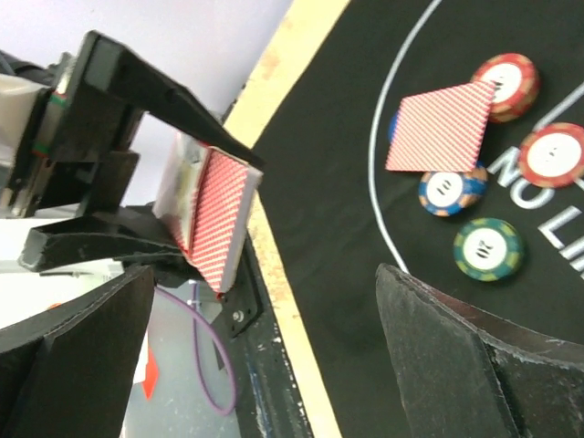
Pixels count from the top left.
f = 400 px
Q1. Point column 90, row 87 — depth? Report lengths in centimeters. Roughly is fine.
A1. 17 centimeters from the camera.

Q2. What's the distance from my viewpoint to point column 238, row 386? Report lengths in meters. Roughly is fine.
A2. Somewhere near 0.46 meters.

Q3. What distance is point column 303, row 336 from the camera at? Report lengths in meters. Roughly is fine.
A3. Looks like 0.40 meters.

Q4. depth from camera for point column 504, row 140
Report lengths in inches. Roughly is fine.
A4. It's roughly 11 inches from the lens.

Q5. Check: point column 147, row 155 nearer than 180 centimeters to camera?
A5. yes

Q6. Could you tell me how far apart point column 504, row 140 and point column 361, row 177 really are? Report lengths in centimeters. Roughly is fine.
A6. They're about 13 centimeters apart.

